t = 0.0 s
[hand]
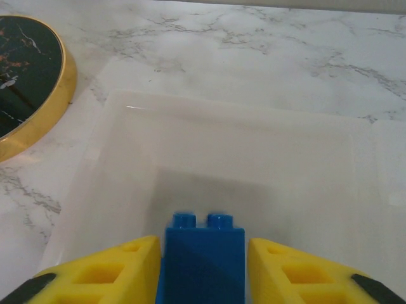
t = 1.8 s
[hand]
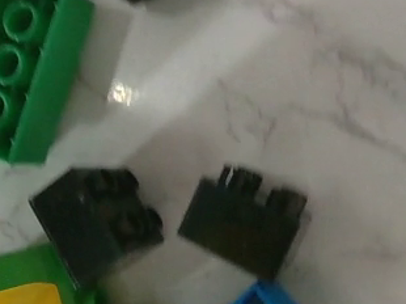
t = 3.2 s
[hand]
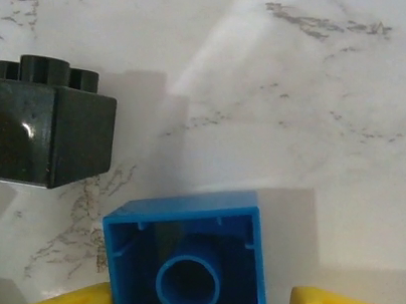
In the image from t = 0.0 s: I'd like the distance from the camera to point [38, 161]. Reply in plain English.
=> Looking through the camera, point [38, 161] is about 195 mm away.
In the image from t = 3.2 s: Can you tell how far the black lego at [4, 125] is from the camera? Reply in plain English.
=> Seen from the camera, the black lego at [4, 125] lies at a depth of 72 mm.
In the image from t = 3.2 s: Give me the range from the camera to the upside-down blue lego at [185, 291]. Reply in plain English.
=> The distance between the lens and the upside-down blue lego at [185, 291] is 90 mm.
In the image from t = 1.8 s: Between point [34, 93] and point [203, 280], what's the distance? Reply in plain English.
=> The real-world distance between point [34, 93] and point [203, 280] is approximately 85 mm.
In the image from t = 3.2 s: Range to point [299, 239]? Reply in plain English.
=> From the look of it, point [299, 239] is 99 mm from the camera.
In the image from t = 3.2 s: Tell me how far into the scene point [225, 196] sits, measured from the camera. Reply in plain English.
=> The distance between the lens and point [225, 196] is 96 mm.
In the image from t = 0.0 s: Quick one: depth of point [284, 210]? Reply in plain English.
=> The camera is separated from point [284, 210] by 167 mm.
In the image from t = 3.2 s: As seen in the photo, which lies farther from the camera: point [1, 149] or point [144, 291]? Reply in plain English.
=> Of point [1, 149] and point [144, 291], the one sitting further away is point [144, 291].
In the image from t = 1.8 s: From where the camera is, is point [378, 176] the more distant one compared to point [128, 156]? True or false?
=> False.
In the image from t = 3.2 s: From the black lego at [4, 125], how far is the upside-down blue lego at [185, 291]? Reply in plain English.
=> The black lego at [4, 125] and the upside-down blue lego at [185, 291] are 52 mm apart.
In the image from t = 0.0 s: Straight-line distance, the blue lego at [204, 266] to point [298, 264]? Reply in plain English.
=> The straight-line distance between the blue lego at [204, 266] and point [298, 264] is 30 mm.
